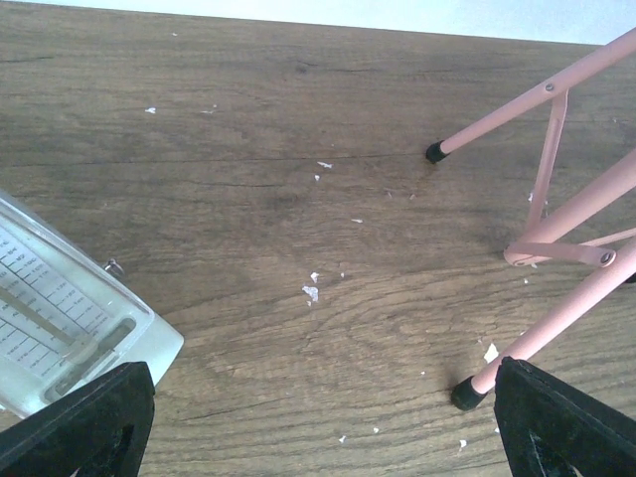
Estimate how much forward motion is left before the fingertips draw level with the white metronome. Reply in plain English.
Depth-wise, along the approach, the white metronome lies in front of the fingers by 8.5 centimetres.

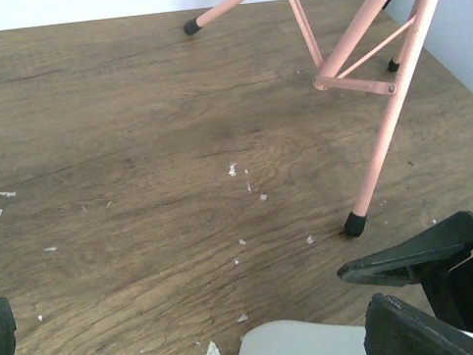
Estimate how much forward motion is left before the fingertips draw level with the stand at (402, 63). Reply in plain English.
Depth-wise, along the approach, the stand at (402, 63) lies in front of the fingers by 29.5 centimetres.

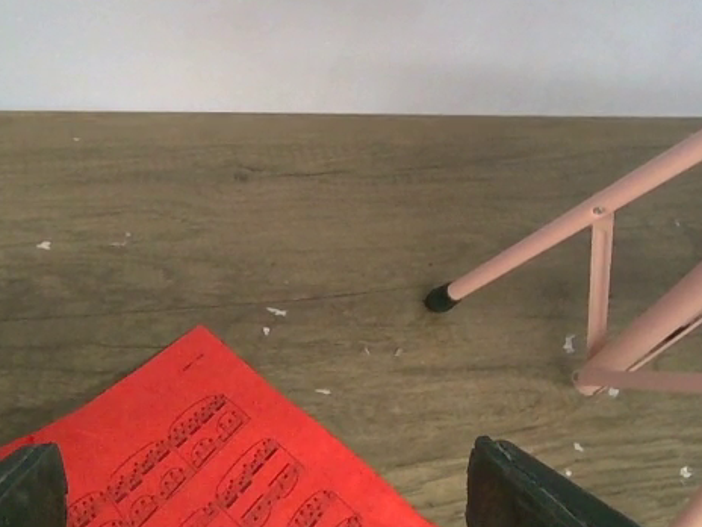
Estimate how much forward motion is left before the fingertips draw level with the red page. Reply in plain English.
Depth-wise, along the approach, the red page lies in front of the fingers by 18.6 centimetres.

